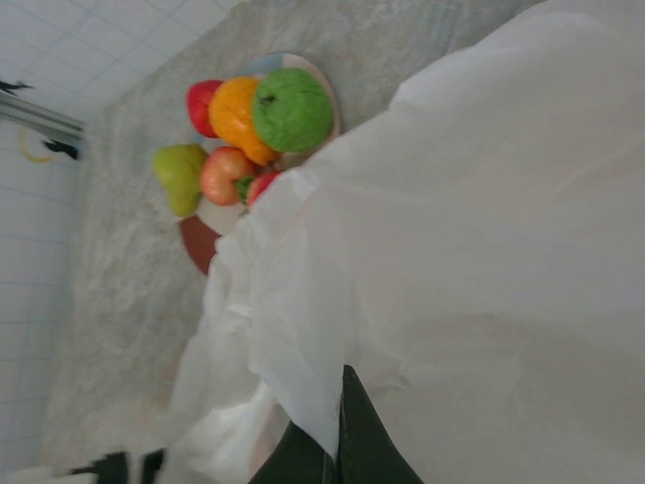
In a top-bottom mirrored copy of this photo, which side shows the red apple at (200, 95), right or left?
left

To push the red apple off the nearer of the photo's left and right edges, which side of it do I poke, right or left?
right

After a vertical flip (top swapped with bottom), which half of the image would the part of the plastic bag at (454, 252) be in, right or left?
right

